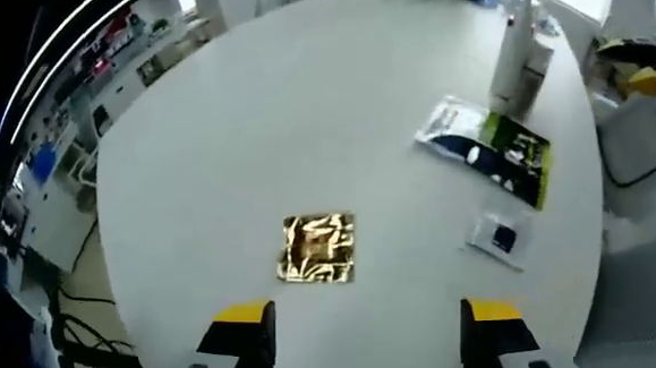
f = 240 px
Q1. Depth estimate for the gold foil sachet seen at column 316, row 248, please.
A1. around 19.8 centimeters

Q2. What gripper opening do I need for the gold foil sachet seen at column 316, row 248?
A2. around 6.2 centimeters

Q3. How far into the scene is the small blue-printed sachet seen at column 500, row 236, counting from the camera?
A3. around 18.9 centimeters

